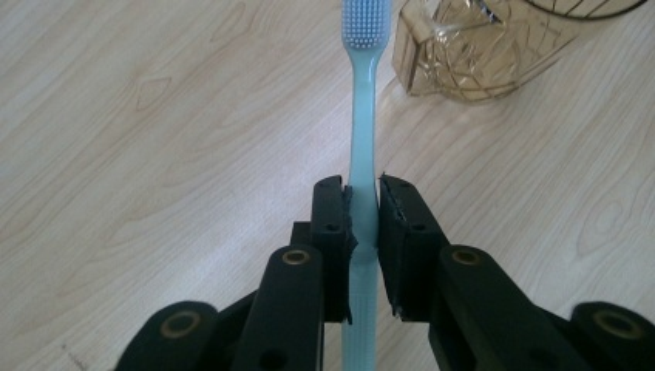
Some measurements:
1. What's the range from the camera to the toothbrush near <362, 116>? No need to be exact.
9 centimetres
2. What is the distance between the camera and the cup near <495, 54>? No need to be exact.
16 centimetres
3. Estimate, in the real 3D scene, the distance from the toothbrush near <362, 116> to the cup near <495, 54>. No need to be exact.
11 centimetres
